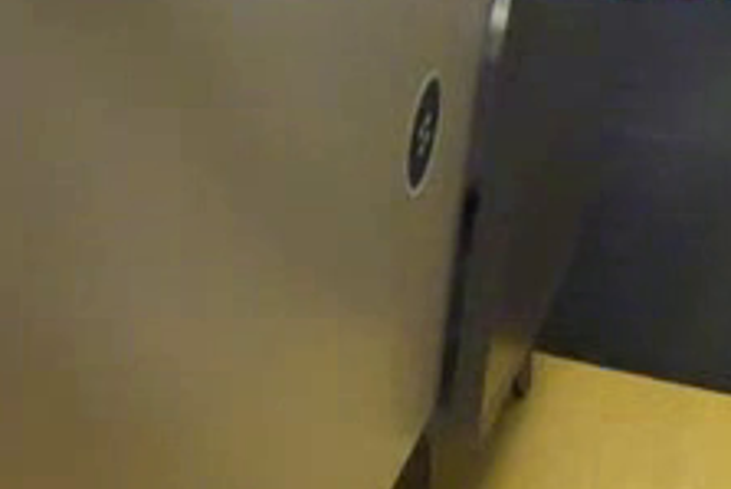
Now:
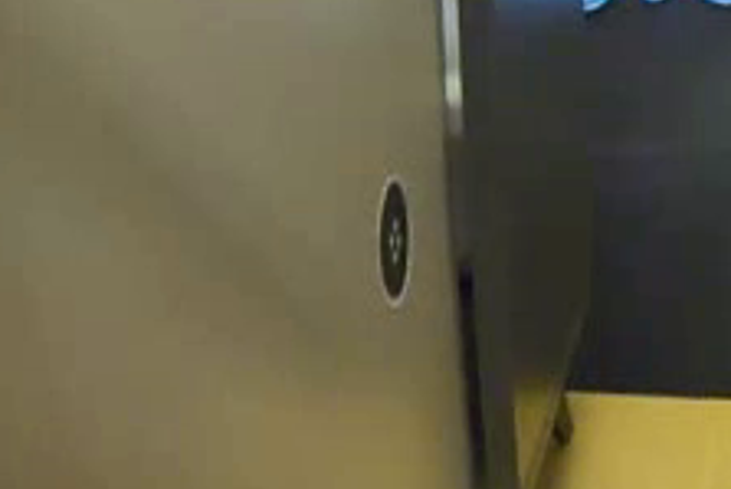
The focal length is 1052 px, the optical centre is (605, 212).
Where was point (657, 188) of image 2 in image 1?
[651, 175]
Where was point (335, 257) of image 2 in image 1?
[370, 143]
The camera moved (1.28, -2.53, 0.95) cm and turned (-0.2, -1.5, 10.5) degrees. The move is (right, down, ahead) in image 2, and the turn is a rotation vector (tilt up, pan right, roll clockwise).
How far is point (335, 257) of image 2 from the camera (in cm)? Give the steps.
In image 1: (370, 143)
Lens distortion: too large to triangulate
Depth ~ 28.6 cm
